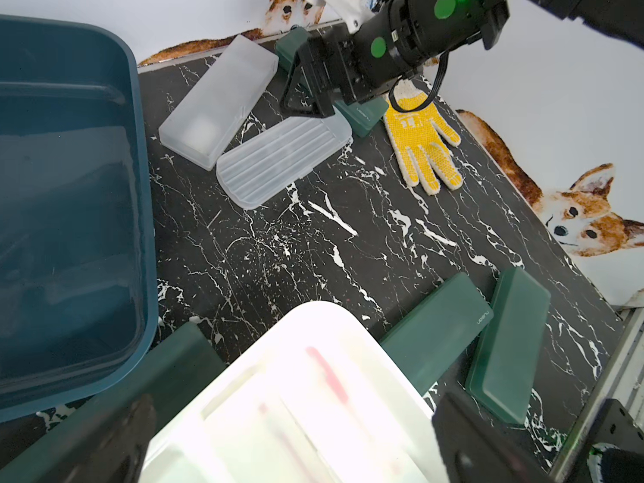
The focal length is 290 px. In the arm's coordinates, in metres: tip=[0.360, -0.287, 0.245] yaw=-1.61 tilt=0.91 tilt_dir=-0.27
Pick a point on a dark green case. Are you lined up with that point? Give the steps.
Dark green case: pixel (506, 356)
Going straight down, the gripper lands at: (237, 389)
Error right in the picture ~ 0.339 m
Error up in the picture ~ 0.031 m
Picture right, in the arm's axes = (cos(yaw), sin(yaw)) = (cos(-1.61), sin(-1.61)) = (-0.039, -0.999)
Picture up, in the arm's axes = (-sin(yaw), cos(yaw)) = (0.999, -0.039)
Move = error right * picture right + error up * picture up = 0.339 * (-0.039, -0.999) + 0.031 * (0.999, -0.039) = (0.018, -0.340) m
Target = tip + move = (0.360, -0.287) + (0.018, -0.340) = (0.378, -0.627) m
Distance to move = sqrt(0.018**2 + (-0.340)**2) = 0.340 m
Lined up (within 0.02 m)? 0.340 >= 0.02, so no
